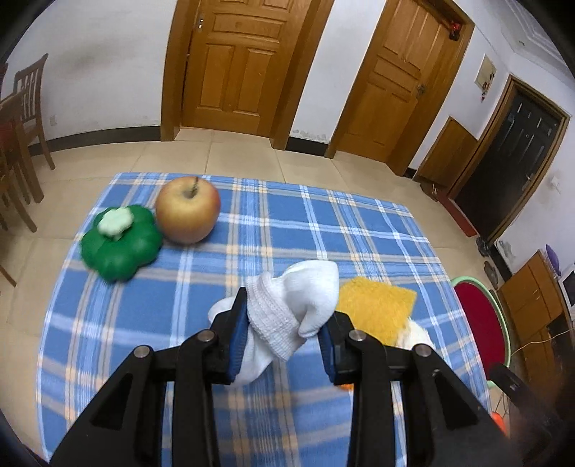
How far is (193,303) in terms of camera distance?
179 mm

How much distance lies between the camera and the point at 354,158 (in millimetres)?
1954

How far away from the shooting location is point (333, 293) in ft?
0.300

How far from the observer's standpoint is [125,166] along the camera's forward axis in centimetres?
109.1

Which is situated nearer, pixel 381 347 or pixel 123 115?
pixel 381 347

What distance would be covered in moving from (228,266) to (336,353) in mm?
163

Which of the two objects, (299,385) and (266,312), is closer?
(266,312)

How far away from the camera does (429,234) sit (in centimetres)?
146.2

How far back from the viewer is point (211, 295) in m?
0.189

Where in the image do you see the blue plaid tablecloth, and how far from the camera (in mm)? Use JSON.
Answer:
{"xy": [323, 230], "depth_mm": 289}

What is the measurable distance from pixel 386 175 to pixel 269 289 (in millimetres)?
2183

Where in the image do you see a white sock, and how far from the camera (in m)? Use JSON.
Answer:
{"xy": [298, 298], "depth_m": 0.097}

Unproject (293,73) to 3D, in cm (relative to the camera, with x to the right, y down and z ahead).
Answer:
(5.7, -116.0, 125.3)

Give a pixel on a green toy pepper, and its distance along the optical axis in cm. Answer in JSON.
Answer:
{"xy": [120, 244], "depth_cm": 16.5}

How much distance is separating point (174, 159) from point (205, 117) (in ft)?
1.870

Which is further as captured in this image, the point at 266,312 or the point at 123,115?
the point at 123,115

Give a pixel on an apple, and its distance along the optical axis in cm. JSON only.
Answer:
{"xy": [188, 210], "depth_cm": 18.6}

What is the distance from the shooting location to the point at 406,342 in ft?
0.452

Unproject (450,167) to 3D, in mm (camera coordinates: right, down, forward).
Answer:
(1989, -836, 2012)

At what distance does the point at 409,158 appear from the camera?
6.238 ft

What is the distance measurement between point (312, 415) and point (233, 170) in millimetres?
1350

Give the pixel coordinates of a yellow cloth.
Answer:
(377, 305)
